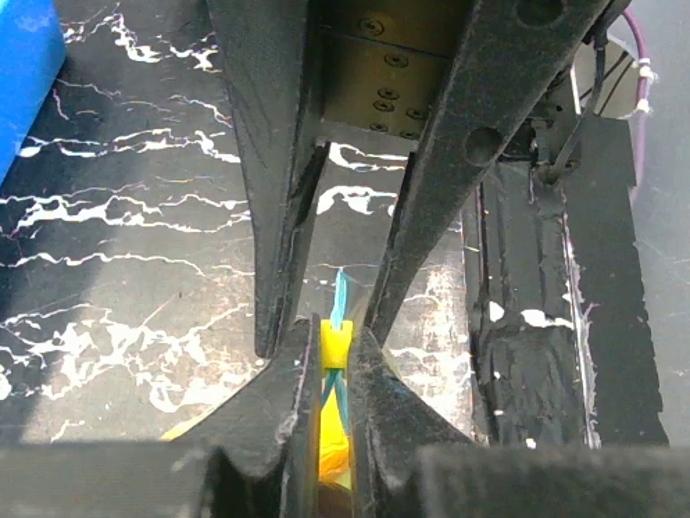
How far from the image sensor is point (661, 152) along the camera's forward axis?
497mm

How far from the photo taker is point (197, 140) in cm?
47.3

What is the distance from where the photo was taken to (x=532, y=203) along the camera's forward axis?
1.543 feet

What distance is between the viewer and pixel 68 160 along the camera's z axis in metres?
0.459

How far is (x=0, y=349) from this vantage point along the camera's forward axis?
1.314 feet

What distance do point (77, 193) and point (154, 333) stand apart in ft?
0.421

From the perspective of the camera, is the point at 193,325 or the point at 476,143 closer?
the point at 476,143

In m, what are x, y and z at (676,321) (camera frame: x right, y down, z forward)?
(0.245, 0.046, 0.440)

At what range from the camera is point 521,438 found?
1.323 ft

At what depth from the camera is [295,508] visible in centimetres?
8.4

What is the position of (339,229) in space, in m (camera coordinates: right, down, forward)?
(-0.004, -0.022, 0.451)

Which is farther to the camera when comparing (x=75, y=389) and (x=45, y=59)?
(x=45, y=59)

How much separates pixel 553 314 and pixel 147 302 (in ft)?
0.952

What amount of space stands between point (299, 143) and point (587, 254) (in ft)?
1.220

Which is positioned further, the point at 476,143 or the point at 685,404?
the point at 685,404

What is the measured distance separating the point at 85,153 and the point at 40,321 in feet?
0.444

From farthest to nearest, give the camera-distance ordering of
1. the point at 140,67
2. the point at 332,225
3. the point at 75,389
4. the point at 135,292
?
the point at 140,67 > the point at 332,225 > the point at 135,292 > the point at 75,389

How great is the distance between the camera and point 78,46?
501mm

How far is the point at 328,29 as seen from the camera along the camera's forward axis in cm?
14.1

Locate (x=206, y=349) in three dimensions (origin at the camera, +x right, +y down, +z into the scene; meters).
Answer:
(-0.095, 0.062, 0.410)

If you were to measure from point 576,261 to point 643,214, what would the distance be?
75 mm

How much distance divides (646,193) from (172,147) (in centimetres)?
37.8

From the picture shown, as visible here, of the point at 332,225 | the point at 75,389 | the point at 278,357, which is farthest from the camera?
the point at 332,225
